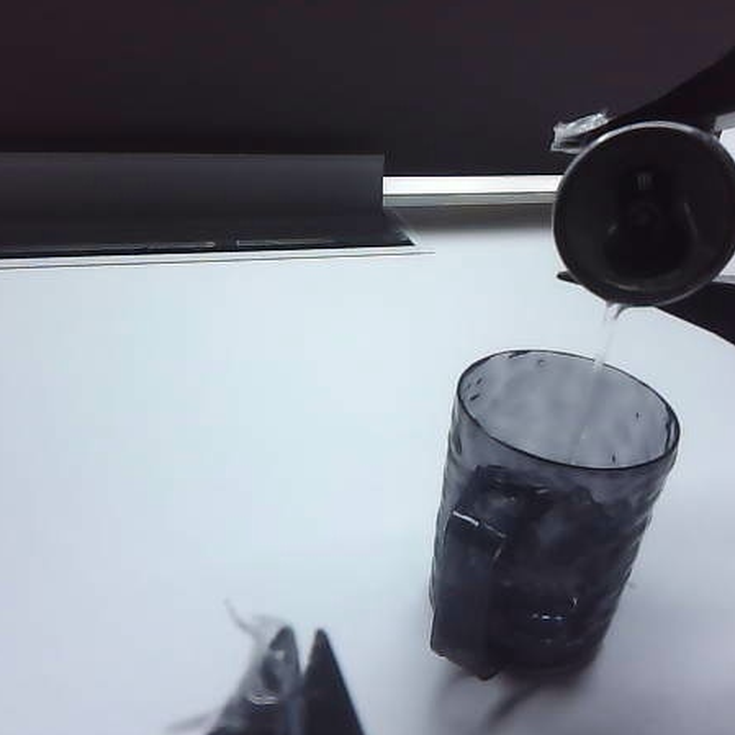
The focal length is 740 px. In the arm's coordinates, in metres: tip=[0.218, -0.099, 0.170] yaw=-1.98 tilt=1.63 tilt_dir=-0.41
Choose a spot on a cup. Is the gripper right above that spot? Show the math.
Cup: pixel (554, 516)
Where the gripper would land: below the picture
Error right in the picture ≈ 0.070 m
Error up in the picture ≈ 0.123 m
Picture right, in the arm's axes = (cos(yaw), sin(yaw)) = (cos(-1.98), sin(-1.98)) = (-0.398, -0.917)
Picture up, in the arm's axes = (-sin(yaw), cos(yaw)) = (0.917, -0.398)
Move = error right × picture right + error up × picture up = 0.070 × (-0.398, -0.917) + 0.123 × (0.917, -0.398) = (0.085, -0.113) m
Target = tip + move = (0.218, -0.099) + (0.085, -0.113) = (0.303, -0.212) m
Length of the move = √(0.085² + (-0.113)²) = 0.141 m
Lined up (within 0.02 m)? 0.141 ≥ 0.02, so no
